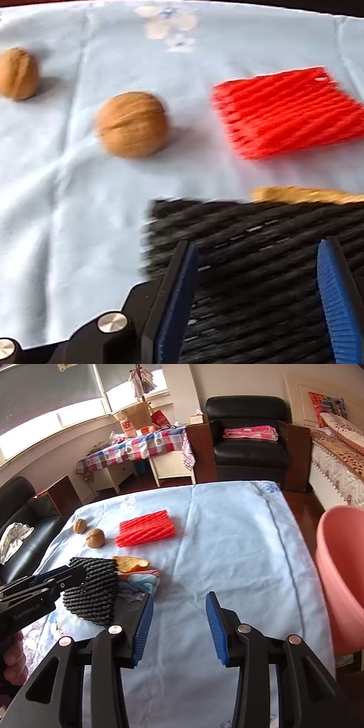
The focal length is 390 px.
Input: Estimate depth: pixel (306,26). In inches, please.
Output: 11.8 inches.
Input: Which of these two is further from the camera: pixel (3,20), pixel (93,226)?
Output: Pixel (3,20).
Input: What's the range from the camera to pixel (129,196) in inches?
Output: 7.9 inches.
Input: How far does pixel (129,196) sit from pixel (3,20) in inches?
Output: 7.8 inches.
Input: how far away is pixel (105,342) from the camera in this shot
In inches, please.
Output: 3.1 inches.
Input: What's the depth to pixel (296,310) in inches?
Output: 5.2 inches.
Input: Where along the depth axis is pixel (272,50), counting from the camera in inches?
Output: 11.3 inches.
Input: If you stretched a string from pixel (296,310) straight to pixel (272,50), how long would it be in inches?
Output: 8.6 inches.
